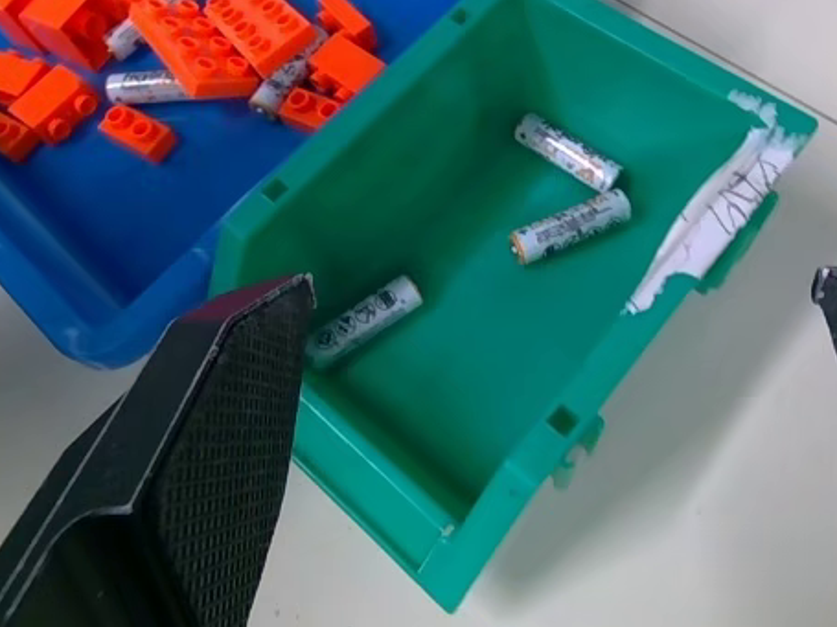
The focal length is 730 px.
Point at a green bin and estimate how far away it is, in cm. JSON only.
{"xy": [435, 433], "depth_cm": 25.4}
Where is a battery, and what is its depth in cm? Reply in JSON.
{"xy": [578, 223], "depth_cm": 27.8}
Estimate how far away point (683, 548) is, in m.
0.24
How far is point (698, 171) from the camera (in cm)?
25.7
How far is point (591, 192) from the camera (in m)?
0.29
